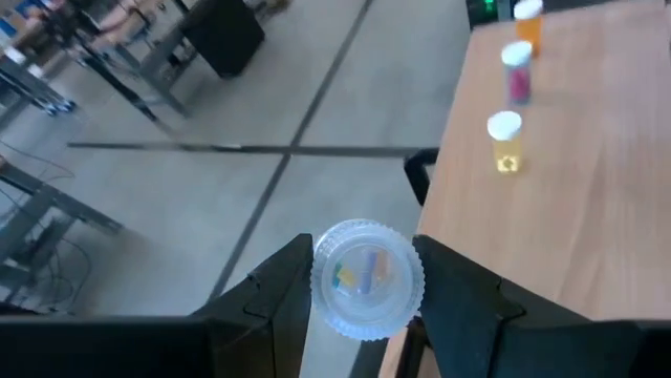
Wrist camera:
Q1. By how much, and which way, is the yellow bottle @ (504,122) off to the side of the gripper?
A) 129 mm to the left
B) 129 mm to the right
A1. B

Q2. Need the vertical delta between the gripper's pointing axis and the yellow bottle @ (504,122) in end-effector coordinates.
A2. 13 mm up.

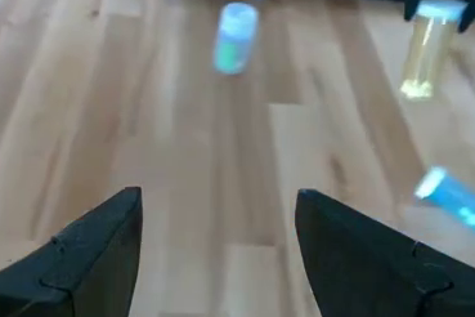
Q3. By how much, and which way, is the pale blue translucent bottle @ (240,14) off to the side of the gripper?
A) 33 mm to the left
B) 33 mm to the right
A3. B

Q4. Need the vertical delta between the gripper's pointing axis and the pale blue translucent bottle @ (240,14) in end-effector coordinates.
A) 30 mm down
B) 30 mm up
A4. B

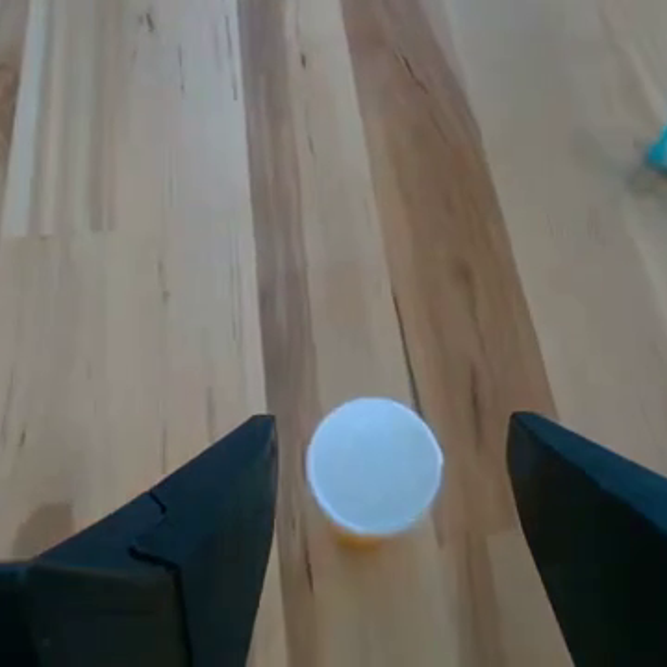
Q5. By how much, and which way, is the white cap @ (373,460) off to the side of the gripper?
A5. 5 mm to the left.

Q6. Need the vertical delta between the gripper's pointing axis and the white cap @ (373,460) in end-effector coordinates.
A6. 8 mm down.

